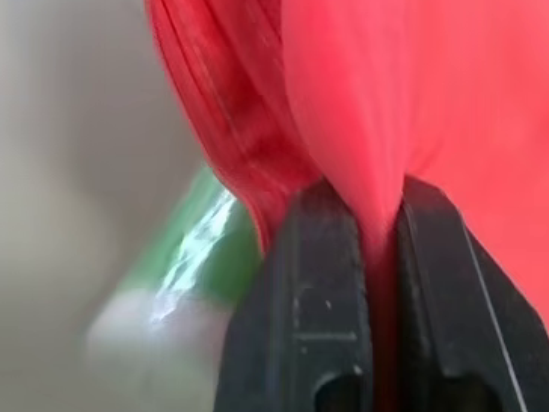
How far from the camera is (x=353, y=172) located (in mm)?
71

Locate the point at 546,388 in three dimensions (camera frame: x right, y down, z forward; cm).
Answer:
(2.6, 1.8, 5.7)

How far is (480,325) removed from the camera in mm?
61

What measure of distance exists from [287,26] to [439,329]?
0.041 meters

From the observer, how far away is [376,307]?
0.226ft

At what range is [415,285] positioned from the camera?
64 millimetres

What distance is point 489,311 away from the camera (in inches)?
2.43

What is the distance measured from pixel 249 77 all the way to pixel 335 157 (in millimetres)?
36

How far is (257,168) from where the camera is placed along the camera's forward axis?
0.098 m

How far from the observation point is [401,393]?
0.065 meters

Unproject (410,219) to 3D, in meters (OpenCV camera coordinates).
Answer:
(0.016, 0.002, 0.070)

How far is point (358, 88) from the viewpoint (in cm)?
7.1

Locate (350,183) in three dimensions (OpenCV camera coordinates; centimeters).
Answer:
(0.9, -0.3, 7.1)

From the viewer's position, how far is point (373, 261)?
7.0 cm
